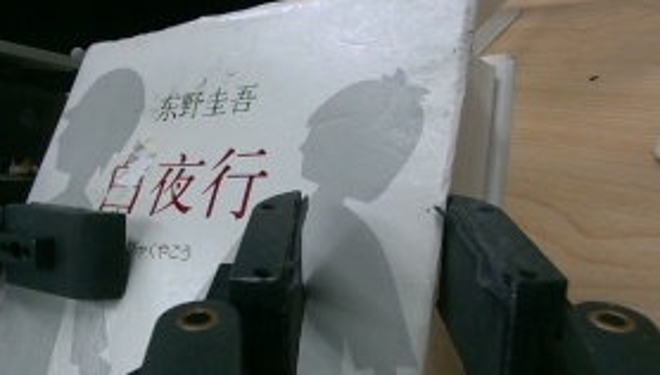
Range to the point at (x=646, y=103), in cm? 22.5cm
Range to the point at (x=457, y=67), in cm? 11.1cm
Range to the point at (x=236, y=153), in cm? 14.2cm
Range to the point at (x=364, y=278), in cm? 9.6cm
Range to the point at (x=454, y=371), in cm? 9.6cm
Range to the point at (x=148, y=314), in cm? 12.6cm
